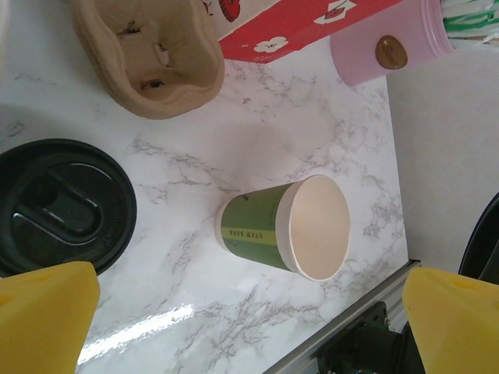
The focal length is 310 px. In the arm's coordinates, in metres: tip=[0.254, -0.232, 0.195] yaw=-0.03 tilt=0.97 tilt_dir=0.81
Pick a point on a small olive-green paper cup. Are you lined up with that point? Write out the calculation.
Small olive-green paper cup: pixel (290, 243)
Going straight down, the gripper lands at: (108, 254)
Error right in the picture ≈ 0.109 m
Error up in the picture ≈ 0.006 m
Picture right, in the arm's axes = (cos(yaw), sin(yaw)) = (cos(-0.03), sin(-0.03)) = (1.000, -0.030)
Picture up, in the arm's axes = (-sin(yaw), cos(yaw)) = (0.030, 1.000)
Move = error right · picture right + error up · picture up = 0.109 · (1.000, -0.030) + 0.006 · (0.030, 1.000) = (0.109, 0.003) m
New position = tip + move = (0.254, -0.232) + (0.109, 0.003) = (0.363, -0.229) m
Length of the move = √(0.109² + 0.003²) = 0.109 m
Lined up (within 0.02 m)? 0.109 ≥ 0.02, so no
